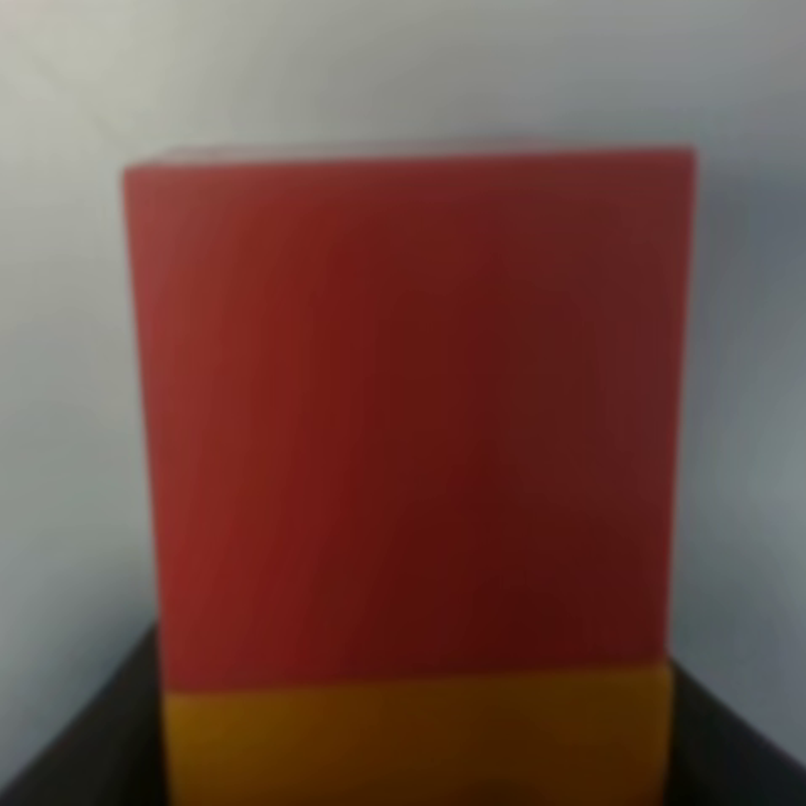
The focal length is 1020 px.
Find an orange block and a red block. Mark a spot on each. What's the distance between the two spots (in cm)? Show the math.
Orange block: at (554, 737), depth ~ 10.4 cm
Red block: at (413, 359), depth ~ 9.2 cm
Gap in the image plane ~ 4.1 cm
Depth gap = 10.4 - 9.2 = 1.2 cm
Total distance = sqrt(gap in the image plane**2 + depth gap**2) = sqrt(4.1**2 + 1.2**2) = 4.3 cm
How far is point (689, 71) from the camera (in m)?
0.131
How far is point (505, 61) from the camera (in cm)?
12.9
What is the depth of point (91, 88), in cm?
12.5
